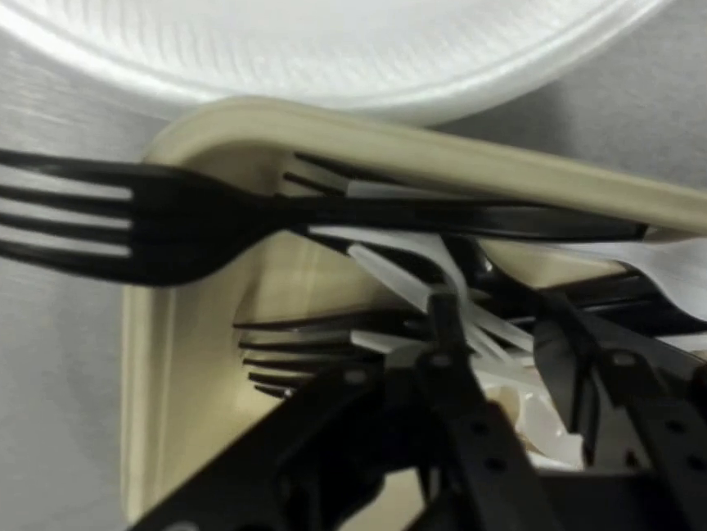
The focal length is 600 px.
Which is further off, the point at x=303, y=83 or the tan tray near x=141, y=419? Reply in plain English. The more distant is the tan tray near x=141, y=419.
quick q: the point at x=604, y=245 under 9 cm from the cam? no
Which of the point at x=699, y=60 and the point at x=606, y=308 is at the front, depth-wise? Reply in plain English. The point at x=699, y=60, by the look of it.
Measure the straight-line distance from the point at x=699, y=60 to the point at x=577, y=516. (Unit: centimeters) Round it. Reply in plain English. 13 cm
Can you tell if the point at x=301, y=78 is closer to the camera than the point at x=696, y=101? yes
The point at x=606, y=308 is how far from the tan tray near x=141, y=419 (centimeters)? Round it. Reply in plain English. My estimate is 14 cm.
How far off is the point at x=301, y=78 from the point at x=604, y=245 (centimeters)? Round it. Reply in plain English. Around 10 cm, point to point.
